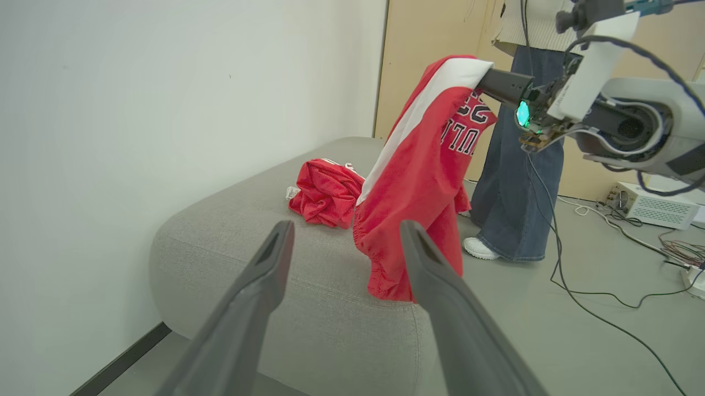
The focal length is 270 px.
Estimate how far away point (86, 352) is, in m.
0.462
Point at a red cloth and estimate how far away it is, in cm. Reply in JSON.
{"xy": [329, 182], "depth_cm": 46.4}
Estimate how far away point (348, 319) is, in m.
0.369
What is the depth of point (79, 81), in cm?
36.8
